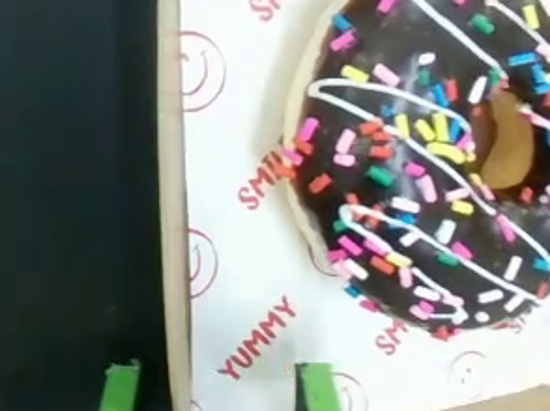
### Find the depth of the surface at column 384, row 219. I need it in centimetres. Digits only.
13.0

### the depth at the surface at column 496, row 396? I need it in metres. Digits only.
0.175

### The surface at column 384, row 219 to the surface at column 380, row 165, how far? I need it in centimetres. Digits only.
1.2

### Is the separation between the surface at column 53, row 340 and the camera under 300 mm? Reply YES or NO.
YES.

